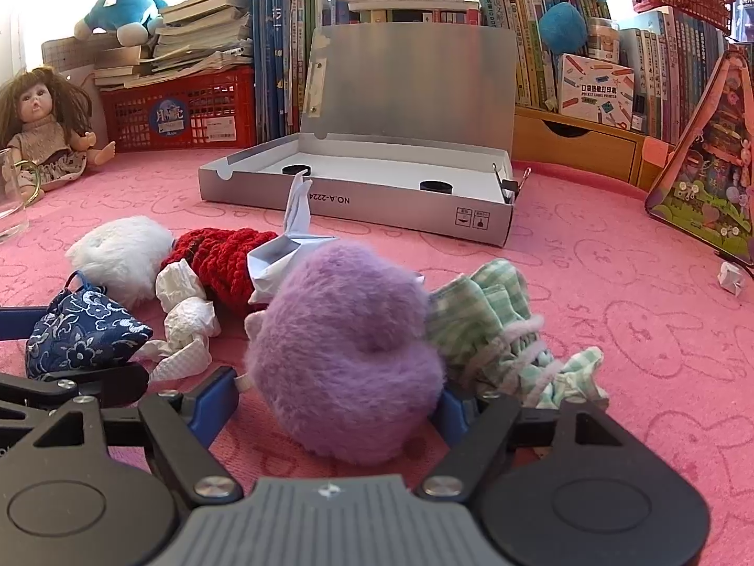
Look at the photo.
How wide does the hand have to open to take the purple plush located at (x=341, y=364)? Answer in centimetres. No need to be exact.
7 cm.

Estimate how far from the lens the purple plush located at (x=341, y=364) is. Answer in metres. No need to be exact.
0.12 m.

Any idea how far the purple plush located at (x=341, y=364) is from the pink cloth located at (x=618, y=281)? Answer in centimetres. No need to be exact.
25 cm.

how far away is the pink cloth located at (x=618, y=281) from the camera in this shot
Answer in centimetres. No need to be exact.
24 cm.

